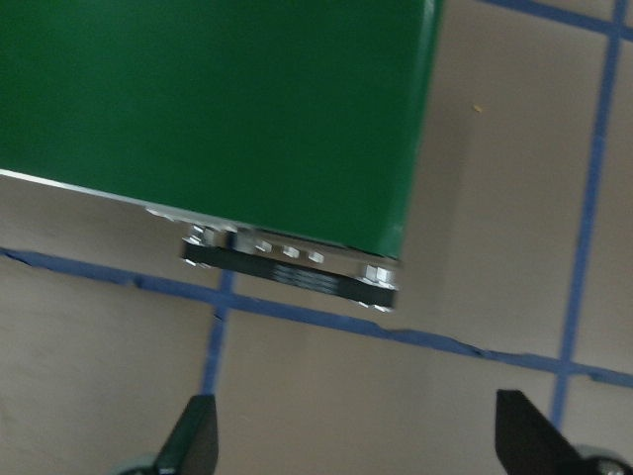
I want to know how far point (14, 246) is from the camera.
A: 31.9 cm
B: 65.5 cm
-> A
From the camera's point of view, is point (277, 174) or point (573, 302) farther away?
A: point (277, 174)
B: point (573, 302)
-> B
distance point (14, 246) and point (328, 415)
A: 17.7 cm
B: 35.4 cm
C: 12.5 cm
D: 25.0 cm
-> D
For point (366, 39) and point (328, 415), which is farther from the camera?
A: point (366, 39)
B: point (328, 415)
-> B
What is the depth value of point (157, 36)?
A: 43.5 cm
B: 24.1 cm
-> B
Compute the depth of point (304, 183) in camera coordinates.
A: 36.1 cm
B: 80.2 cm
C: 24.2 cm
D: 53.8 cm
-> C
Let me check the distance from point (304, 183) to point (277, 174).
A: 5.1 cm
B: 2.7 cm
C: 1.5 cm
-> C
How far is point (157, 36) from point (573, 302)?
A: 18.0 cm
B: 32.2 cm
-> B
